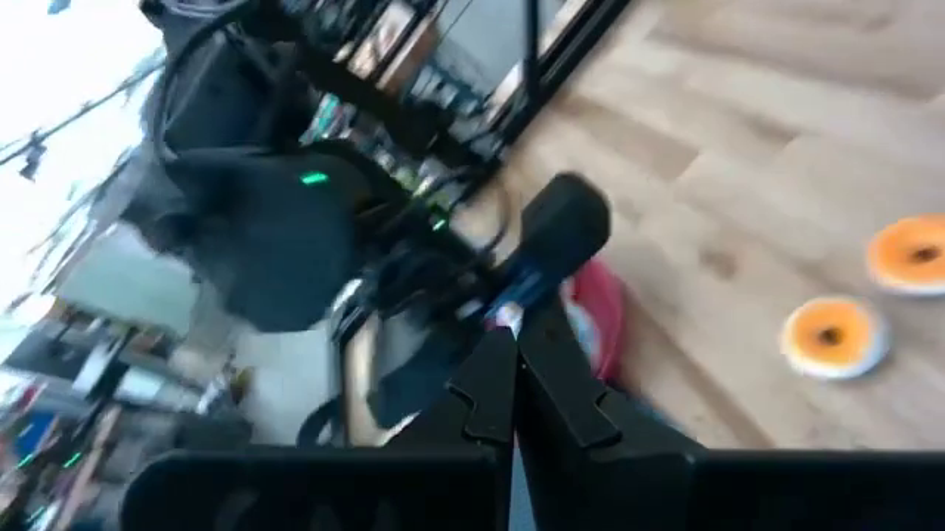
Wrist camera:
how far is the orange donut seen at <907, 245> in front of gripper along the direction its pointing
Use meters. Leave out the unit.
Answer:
0.163
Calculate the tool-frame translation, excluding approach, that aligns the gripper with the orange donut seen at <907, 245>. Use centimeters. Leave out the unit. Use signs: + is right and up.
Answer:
[23.5, -2.4]
